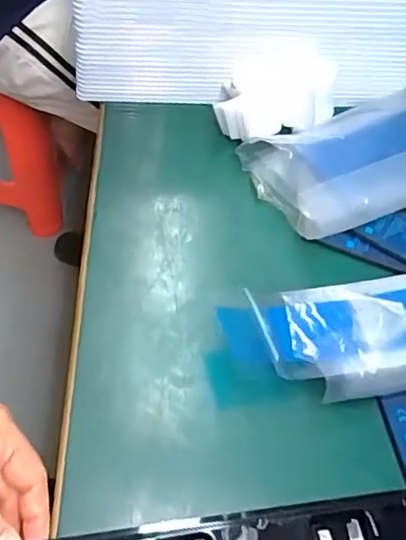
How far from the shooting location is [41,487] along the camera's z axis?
0.331 meters

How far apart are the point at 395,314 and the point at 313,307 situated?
0.055m

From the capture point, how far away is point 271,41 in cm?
46.3

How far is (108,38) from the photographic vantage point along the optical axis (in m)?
0.445

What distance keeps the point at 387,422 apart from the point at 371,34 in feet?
1.000

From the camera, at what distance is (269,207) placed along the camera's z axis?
1.517 feet

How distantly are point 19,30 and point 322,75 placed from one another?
486 mm

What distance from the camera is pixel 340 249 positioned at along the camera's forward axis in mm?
452

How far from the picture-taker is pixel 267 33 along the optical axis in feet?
1.501

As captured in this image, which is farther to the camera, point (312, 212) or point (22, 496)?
point (312, 212)

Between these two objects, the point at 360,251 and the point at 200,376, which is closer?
the point at 200,376

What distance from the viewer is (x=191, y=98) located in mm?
508

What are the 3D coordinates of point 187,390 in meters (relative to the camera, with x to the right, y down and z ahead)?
(-0.013, 0.077, 0.389)

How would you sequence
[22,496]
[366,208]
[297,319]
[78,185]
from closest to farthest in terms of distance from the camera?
[22,496], [297,319], [366,208], [78,185]

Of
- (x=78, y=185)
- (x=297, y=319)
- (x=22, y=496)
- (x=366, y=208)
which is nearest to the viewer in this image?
(x=22, y=496)

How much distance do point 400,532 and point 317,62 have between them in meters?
0.352

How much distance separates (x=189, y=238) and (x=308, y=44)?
0.200 metres

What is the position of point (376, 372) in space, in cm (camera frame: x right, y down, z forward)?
(10.4, 5.9, 37.5)

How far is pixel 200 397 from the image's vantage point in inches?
15.37

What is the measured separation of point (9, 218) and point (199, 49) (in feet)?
3.062

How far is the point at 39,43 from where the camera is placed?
752 millimetres

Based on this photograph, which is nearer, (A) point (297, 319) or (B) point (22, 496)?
(B) point (22, 496)

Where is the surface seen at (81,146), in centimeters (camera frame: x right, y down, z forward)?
(-28.1, -28.8, 121.5)
